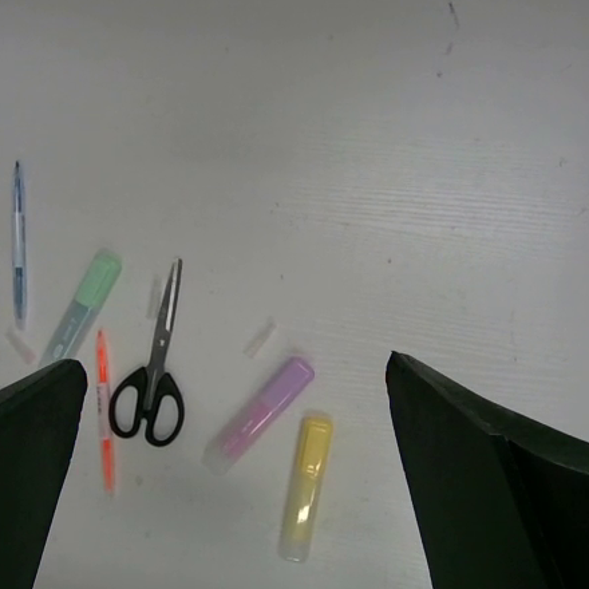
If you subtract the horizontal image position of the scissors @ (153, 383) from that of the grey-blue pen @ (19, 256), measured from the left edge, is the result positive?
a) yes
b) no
b)
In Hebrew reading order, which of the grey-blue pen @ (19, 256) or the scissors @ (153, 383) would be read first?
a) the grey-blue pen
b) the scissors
b)
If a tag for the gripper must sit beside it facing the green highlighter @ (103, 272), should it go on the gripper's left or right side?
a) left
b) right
a)
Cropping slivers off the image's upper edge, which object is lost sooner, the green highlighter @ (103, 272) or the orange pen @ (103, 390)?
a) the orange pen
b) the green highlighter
b)
